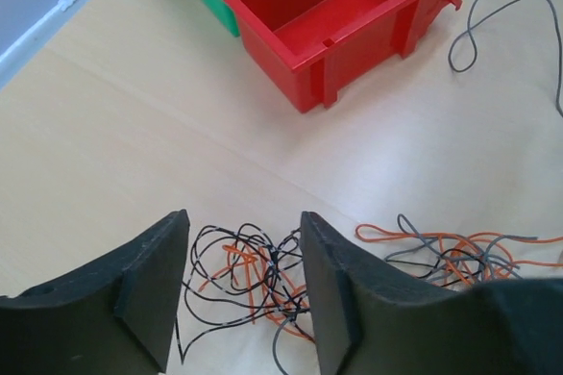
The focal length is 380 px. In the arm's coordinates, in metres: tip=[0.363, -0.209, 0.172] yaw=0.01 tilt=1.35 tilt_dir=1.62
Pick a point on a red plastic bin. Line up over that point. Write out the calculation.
Red plastic bin: pixel (325, 8)
Going straight down, the gripper lands at: (290, 287)
Offset right in the picture ~ 0.050 m
Offset up in the picture ~ 0.280 m
Picture right, in the arm's axes = (cos(yaw), sin(yaw)) = (cos(0.01), sin(0.01)) = (1.000, 0.010)
Picture up, in the arm's axes = (-sin(yaw), cos(yaw)) = (-0.010, 1.000)
Move = offset right * picture right + offset up * picture up = 0.050 * (1.000, 0.010) + 0.280 * (-0.010, 1.000) = (0.047, 0.281) m
Target = tip + move = (0.363, -0.209) + (0.047, 0.281) = (0.410, 0.072) m
Distance to move = sqrt(0.047**2 + 0.281**2) = 0.285 m
Already lined up (within 0.02 m)? 0.285 >= 0.02, so no
